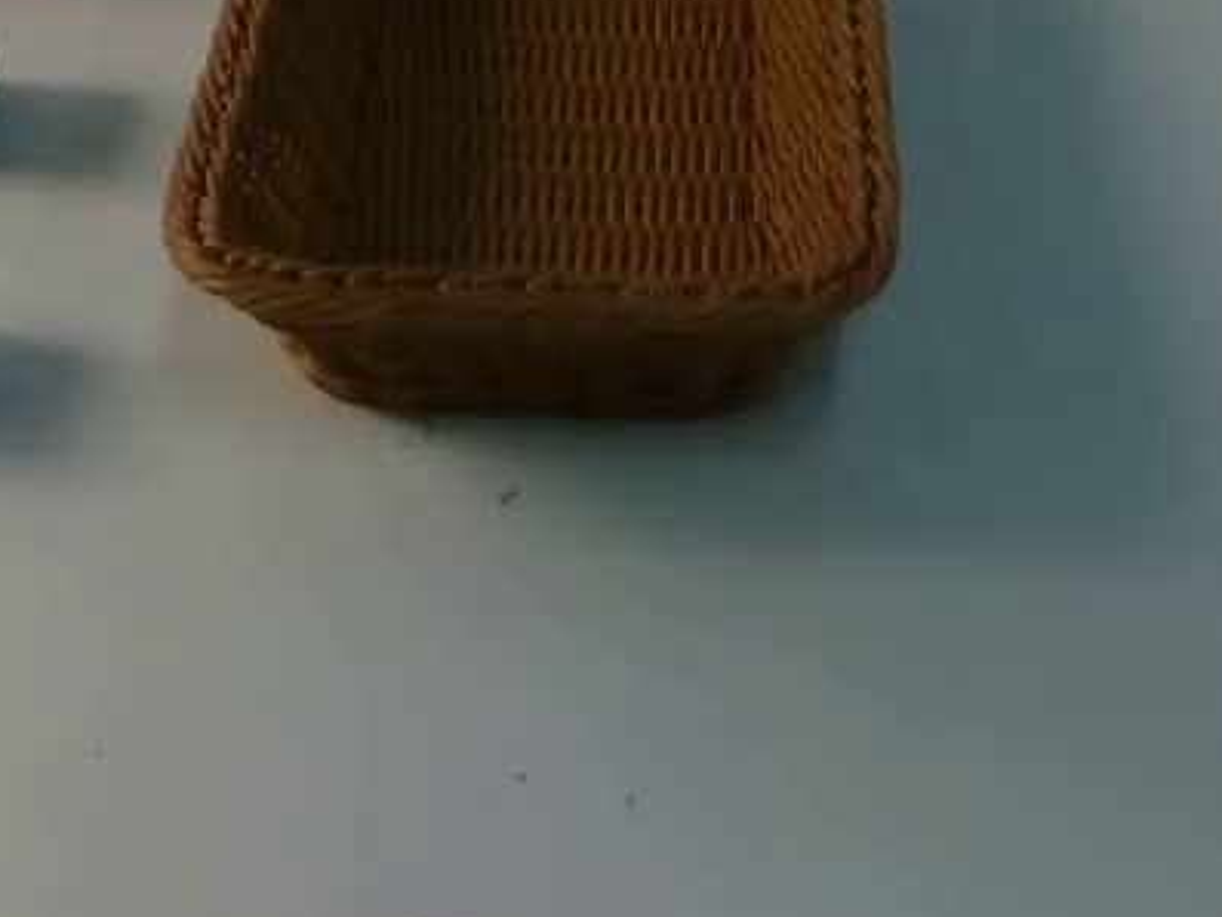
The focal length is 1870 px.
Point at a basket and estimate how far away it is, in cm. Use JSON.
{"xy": [549, 87], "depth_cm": 63.7}
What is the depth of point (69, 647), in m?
0.487
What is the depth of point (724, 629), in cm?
49.2
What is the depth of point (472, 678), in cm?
48.1
